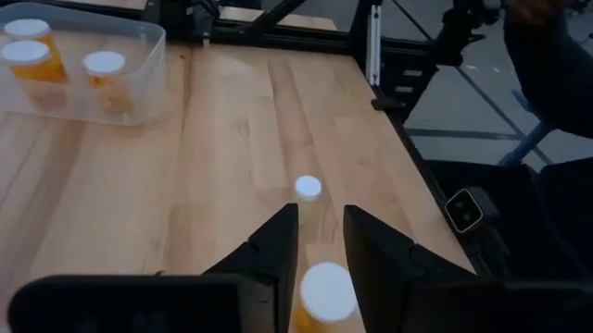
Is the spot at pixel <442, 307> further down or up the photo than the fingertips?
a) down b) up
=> a) down
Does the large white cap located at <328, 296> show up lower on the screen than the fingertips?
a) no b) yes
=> b) yes
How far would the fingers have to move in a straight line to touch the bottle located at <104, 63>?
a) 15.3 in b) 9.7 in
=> a) 15.3 in
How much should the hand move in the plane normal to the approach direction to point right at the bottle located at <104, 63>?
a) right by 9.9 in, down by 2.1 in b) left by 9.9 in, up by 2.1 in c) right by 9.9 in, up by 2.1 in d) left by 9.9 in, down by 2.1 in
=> b) left by 9.9 in, up by 2.1 in
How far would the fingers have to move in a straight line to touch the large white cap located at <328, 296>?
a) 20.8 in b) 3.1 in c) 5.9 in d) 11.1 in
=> c) 5.9 in
